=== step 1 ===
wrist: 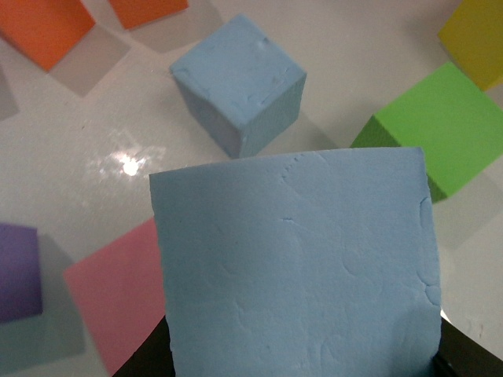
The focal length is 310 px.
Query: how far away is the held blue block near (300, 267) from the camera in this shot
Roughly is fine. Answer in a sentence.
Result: From where the picture was taken, the held blue block near (300, 267) is about 0.06 m away.
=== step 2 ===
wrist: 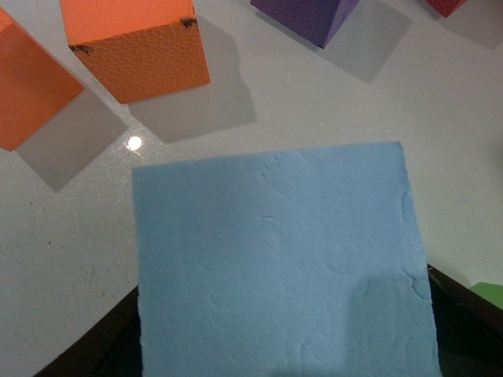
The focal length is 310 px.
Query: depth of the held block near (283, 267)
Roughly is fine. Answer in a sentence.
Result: The held block near (283, 267) has a depth from the camera of 0.06 m.
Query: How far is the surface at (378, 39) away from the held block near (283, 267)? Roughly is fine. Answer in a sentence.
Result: The vector from the surface at (378, 39) to the held block near (283, 267) has a length of 0.21 m.
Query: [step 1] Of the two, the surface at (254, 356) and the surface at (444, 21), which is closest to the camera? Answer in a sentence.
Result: Between the surface at (444, 21) and the surface at (254, 356), the nearer to the camera turns out to be the surface at (254, 356).
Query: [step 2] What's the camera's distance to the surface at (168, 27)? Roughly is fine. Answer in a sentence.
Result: The camera is separated from the surface at (168, 27) by 0.14 m.
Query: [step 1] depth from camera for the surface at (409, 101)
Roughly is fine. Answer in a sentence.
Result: The surface at (409, 101) is at a depth of 0.18 m.
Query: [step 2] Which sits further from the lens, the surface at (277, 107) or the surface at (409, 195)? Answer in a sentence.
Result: Measured from the camera, the farther of the surface at (409, 195) and the surface at (277, 107) is the surface at (277, 107).
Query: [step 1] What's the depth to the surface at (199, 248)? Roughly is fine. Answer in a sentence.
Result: Seen from the camera, the surface at (199, 248) lies at a depth of 0.06 m.
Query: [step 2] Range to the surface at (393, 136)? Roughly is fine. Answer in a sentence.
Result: The surface at (393, 136) has a depth from the camera of 0.20 m.
